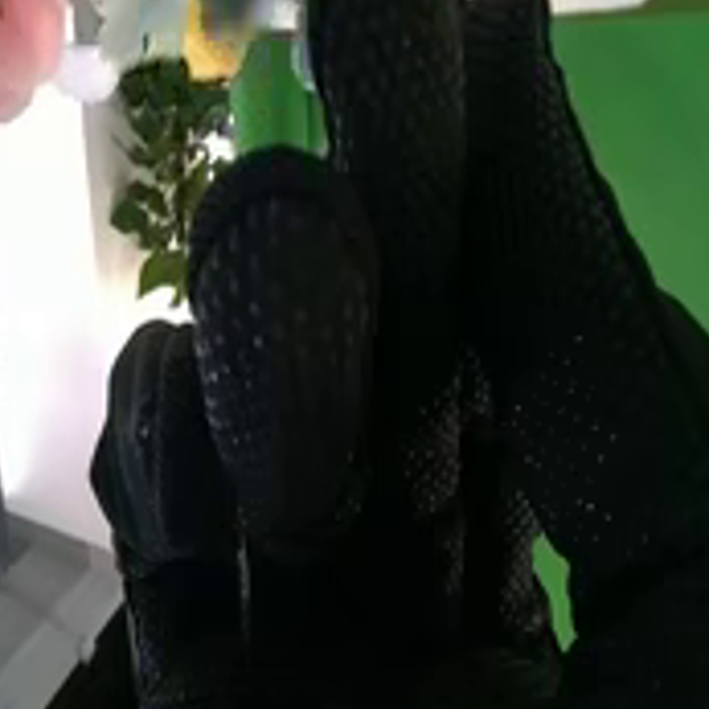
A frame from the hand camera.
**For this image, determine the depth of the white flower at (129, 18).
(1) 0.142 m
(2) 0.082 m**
1

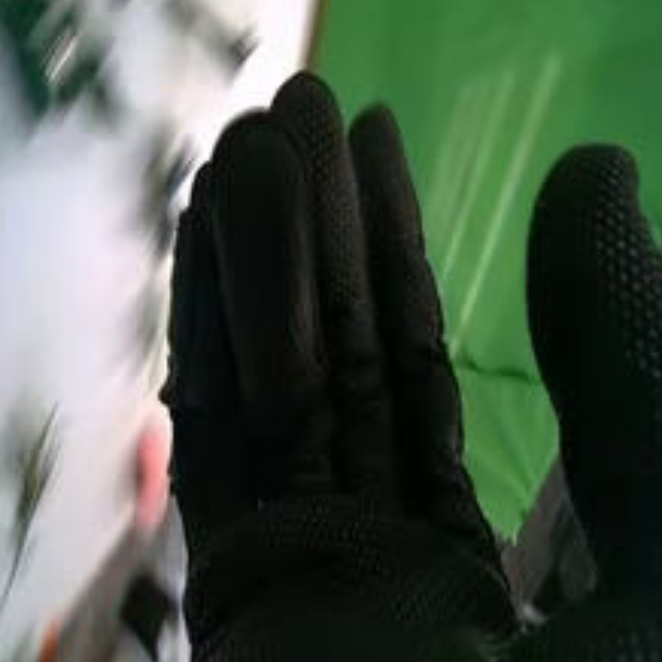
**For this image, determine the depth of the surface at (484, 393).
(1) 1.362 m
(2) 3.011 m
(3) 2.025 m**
1

